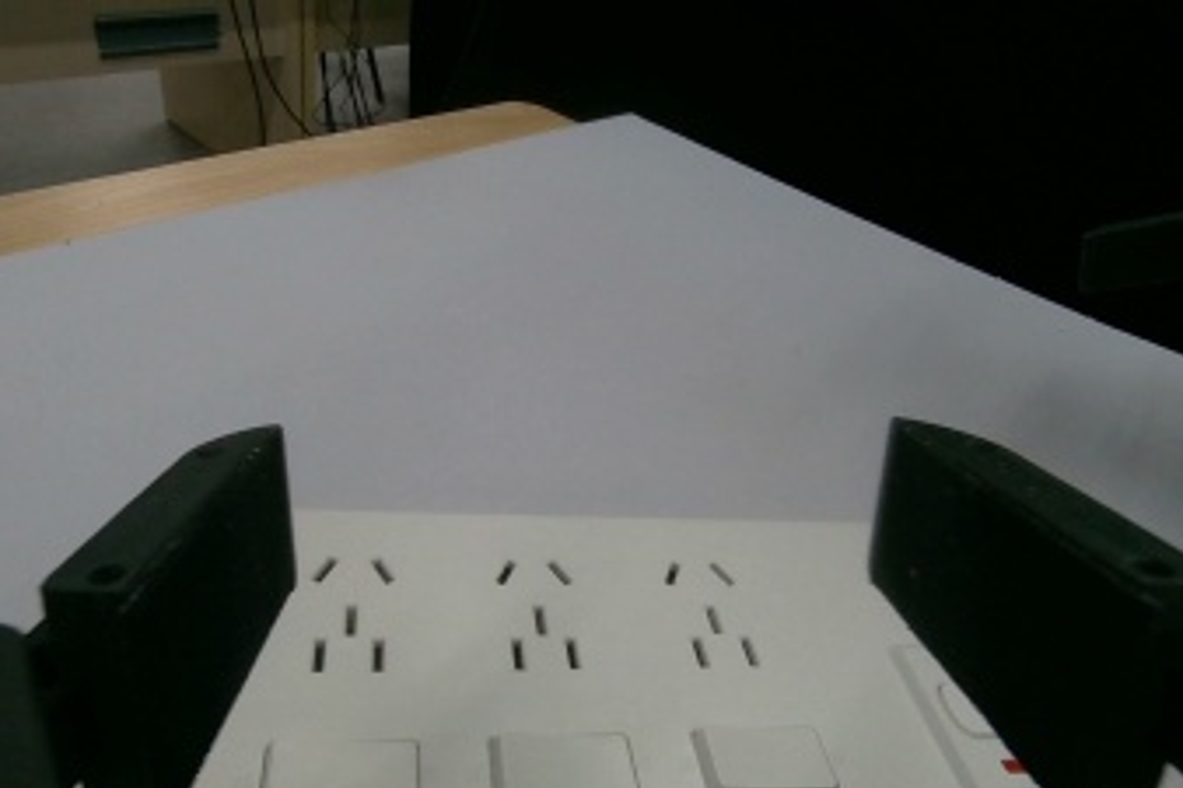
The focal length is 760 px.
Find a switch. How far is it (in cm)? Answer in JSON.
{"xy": [327, 775], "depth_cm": 14.5}
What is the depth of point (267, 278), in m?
0.319
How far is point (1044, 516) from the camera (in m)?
0.075
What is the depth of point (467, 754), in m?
0.152
